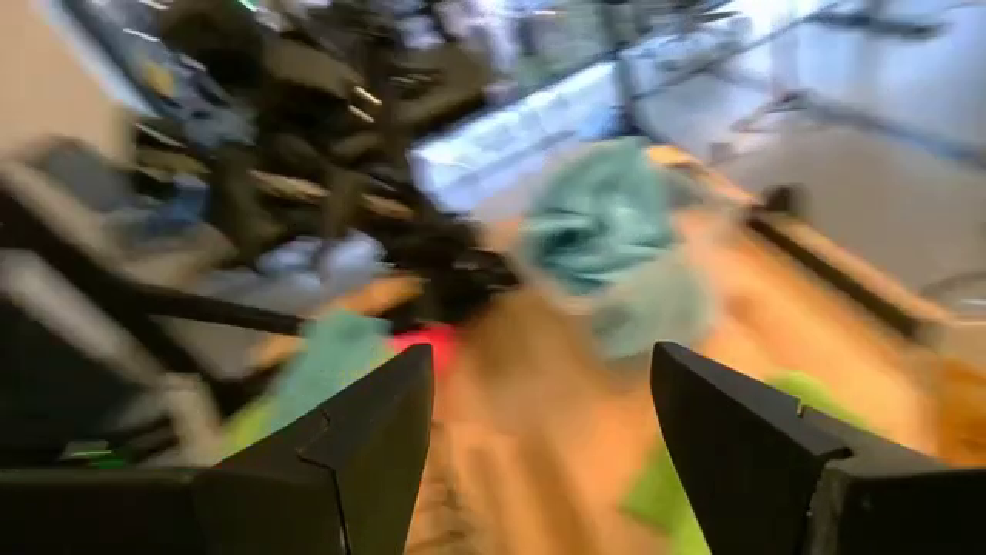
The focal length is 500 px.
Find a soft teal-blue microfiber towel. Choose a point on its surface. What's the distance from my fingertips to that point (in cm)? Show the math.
Where the fingertips would meet: pixel (550, 362), depth ≈ 10.9 cm
Soft teal-blue microfiber towel: pixel (596, 230), depth ≈ 49.0 cm
Ahead = object depth - fingertip depth = 49.0 - 10.9 = 38.1 cm
Right of the fingertips ≈ 8.2 cm
Down from the fingertips ≈ -6.5 cm
Total distance = √(ahead² + right² + down²) = √(38.1² + 8.2² + (-6.5)²) = 39.5 cm
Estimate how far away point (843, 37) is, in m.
2.76
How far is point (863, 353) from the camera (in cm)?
44.5
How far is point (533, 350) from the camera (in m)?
0.60
